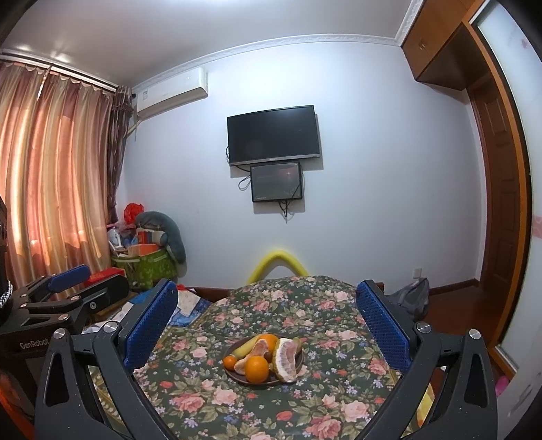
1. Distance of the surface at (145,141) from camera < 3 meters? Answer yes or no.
Yes.
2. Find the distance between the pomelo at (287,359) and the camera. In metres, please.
About 0.39 meters.
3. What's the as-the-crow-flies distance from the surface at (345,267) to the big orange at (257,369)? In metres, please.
About 1.47 meters.
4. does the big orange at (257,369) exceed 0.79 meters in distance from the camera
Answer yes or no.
No.
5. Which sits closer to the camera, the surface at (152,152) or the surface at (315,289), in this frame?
The surface at (315,289).
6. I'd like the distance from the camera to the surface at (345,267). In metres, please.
About 1.67 meters.
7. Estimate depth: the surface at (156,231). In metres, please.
About 1.74 meters.
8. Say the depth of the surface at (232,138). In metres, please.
About 1.65 meters.
